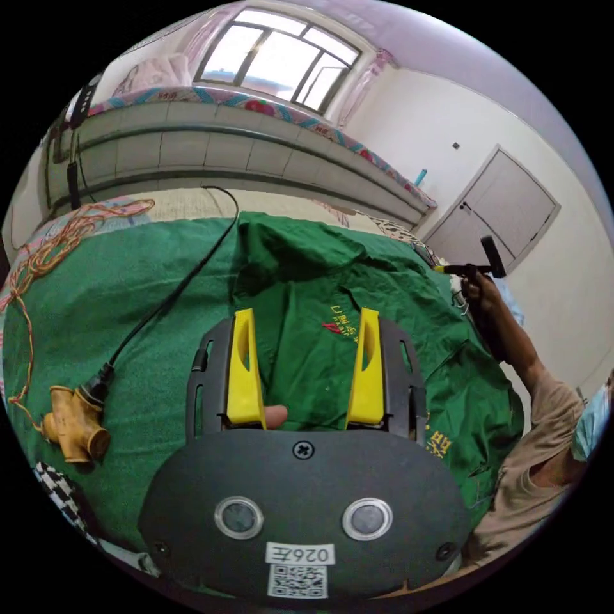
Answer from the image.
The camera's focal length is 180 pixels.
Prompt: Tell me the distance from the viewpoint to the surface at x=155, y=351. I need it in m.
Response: 0.160

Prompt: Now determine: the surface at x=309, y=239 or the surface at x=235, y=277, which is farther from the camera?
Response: surface at x=309, y=239

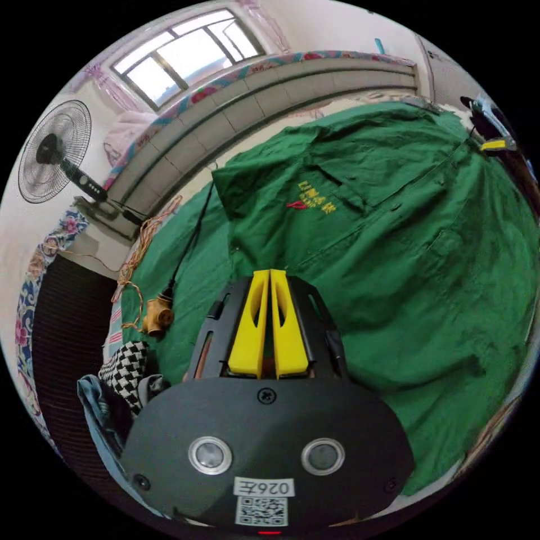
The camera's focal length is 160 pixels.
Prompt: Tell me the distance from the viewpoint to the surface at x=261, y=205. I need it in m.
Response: 0.288

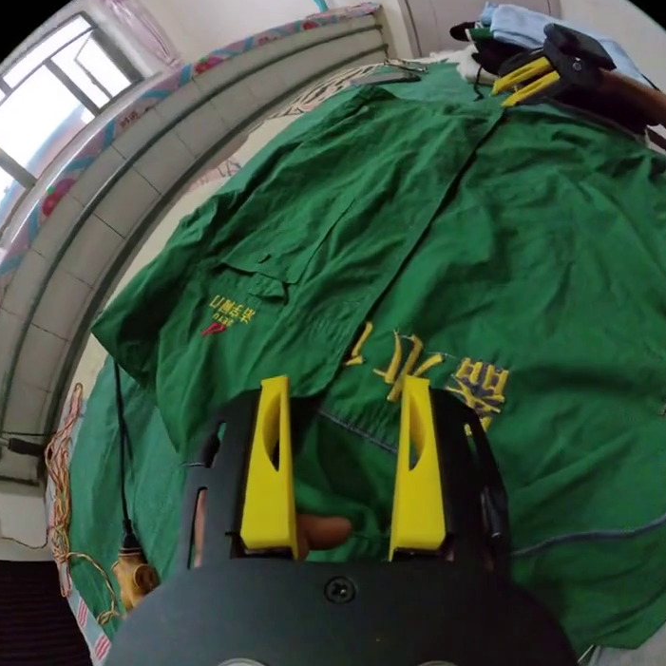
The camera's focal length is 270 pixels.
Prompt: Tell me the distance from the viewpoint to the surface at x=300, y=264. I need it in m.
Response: 0.310

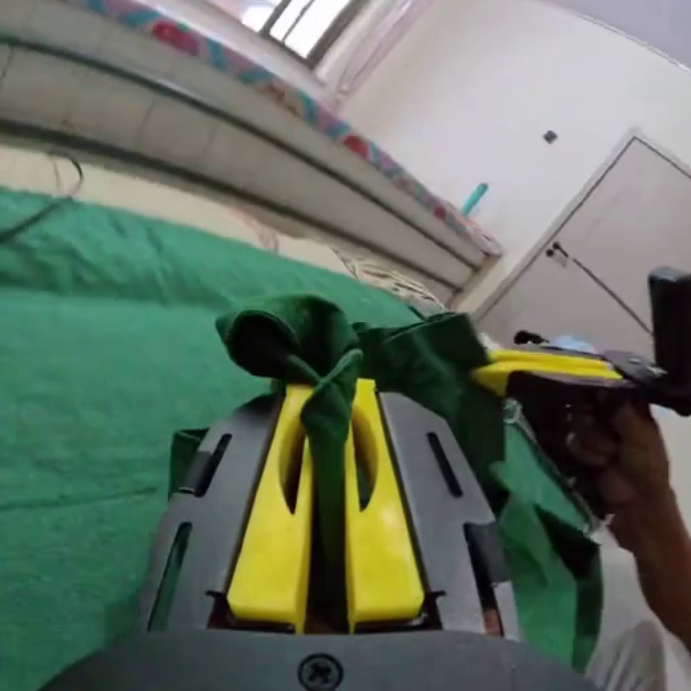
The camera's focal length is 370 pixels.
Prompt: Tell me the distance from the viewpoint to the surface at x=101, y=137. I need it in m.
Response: 0.920

